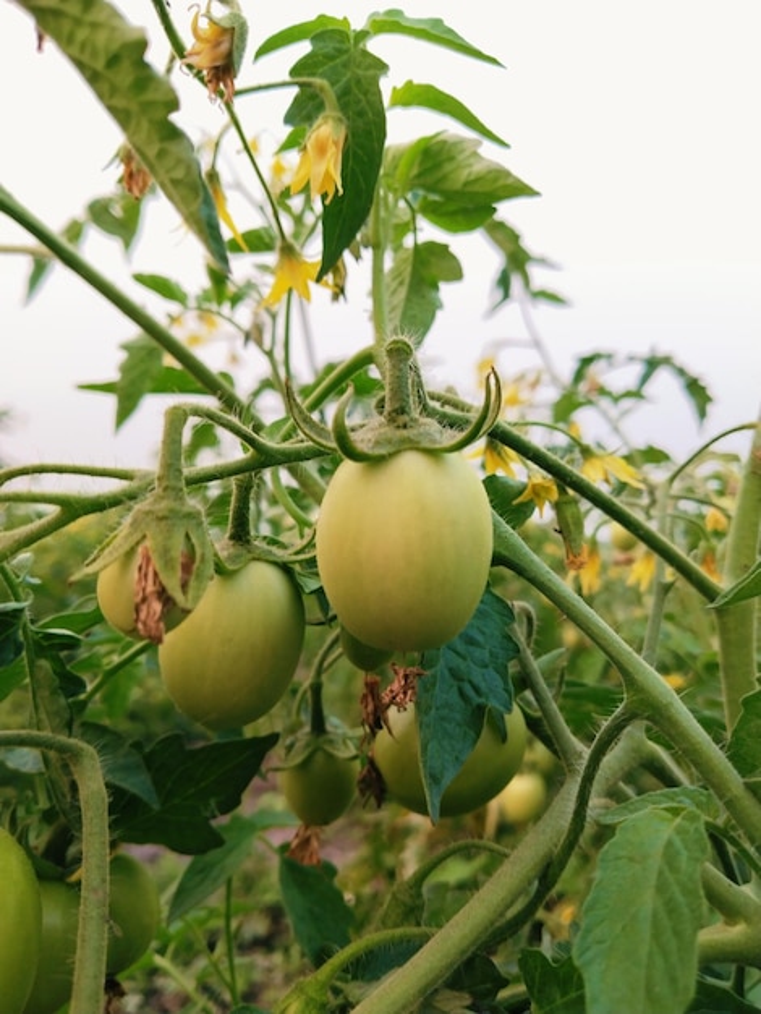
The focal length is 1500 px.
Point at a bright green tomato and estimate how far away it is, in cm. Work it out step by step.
Pixel: (405, 548)
Edge pixels: (395, 650), (413, 451)
Size in pixels = √((413 - 395)² + (650 - 451)²) = 200 px
True size ≈ 4.4 cm
Depth = focal length × true size / size in pixels = 1500 × 4.4 / 200 = 33.0 cm
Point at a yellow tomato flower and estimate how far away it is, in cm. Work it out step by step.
Pixel: (323, 159)
Edge pixels: (313, 200), (332, 114)
Size in pixels = √((332 - 313)² + (200 - 114)²) = 88 px
True size ≈ 2.5 cm
Depth = focal length × true size / size in pixels = 1500 × 2.5 / 88 = 42.6 cm
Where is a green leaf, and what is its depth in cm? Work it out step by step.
Pixel: (360, 130)
Edge pixels: (331, 269), (340, 29)
Size in pixels = √((340 - 331)² + (269 - 29)²) = 240 px
True size ≈ 6.7 cm
Depth = focal length × true size / size in pixels = 1500 × 6.7 / 240 = 41.9 cm
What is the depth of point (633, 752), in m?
0.434
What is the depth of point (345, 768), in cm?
50.1
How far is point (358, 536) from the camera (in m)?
0.331
